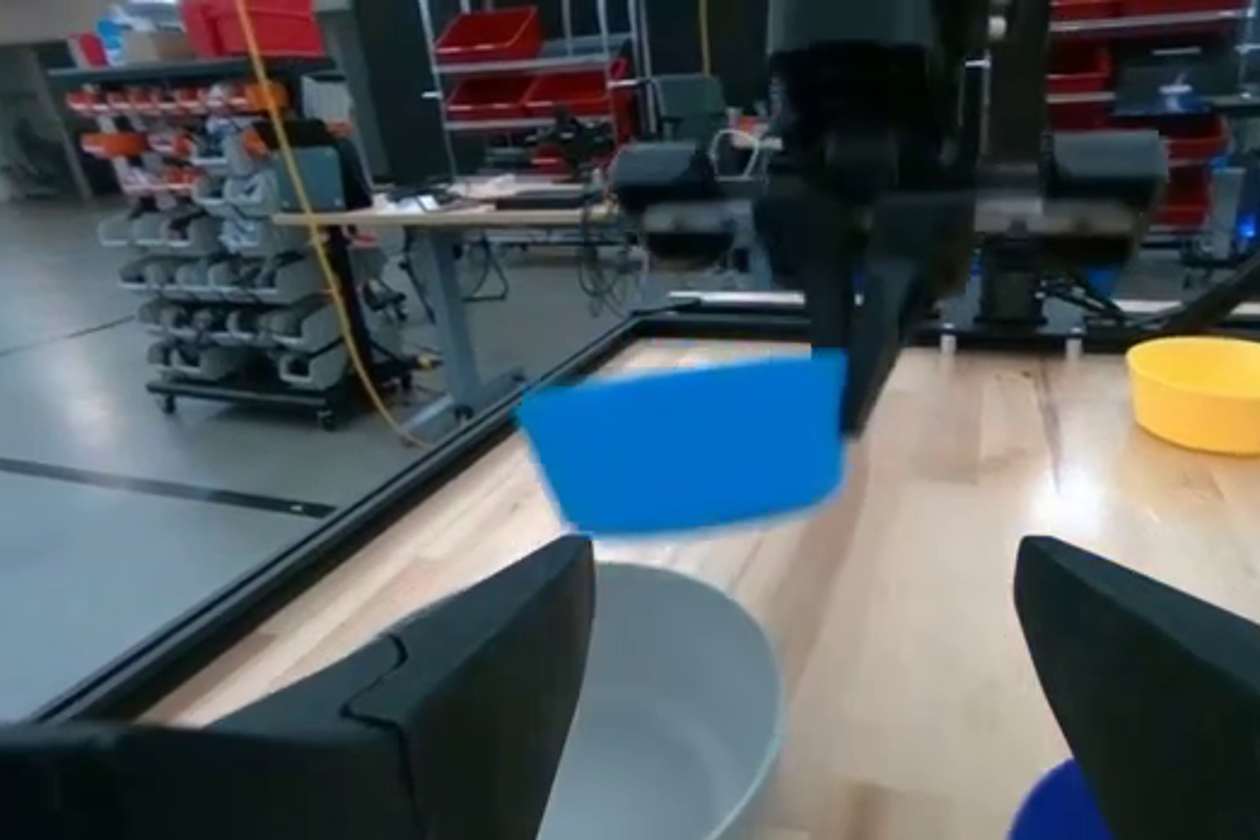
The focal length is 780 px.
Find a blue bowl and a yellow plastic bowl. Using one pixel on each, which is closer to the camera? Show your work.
Blue bowl: at (677, 450), depth ≈ 20.9 cm
Yellow plastic bowl: at (1203, 406), depth ≈ 50.0 cm
Comparison: 20.9 < 50.0
Closer to the camera: blue bowl
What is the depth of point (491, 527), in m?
0.475
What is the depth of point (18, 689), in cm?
162.4
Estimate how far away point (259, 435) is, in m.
2.813
